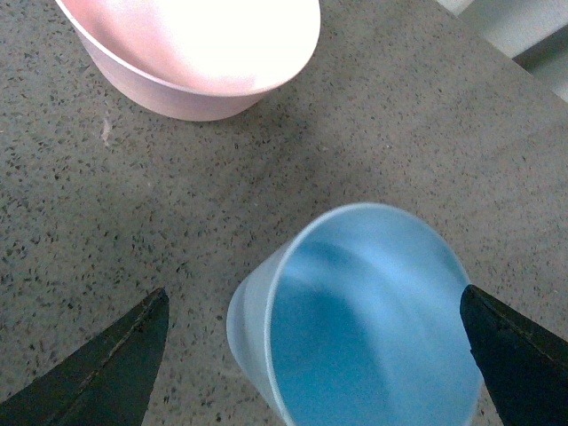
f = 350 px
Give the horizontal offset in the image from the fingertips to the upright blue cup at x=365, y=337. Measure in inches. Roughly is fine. 1 inch right
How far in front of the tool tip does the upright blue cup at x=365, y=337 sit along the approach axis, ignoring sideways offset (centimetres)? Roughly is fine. About 3 centimetres
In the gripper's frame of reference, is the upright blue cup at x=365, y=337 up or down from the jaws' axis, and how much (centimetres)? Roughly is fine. Down by 5 centimetres
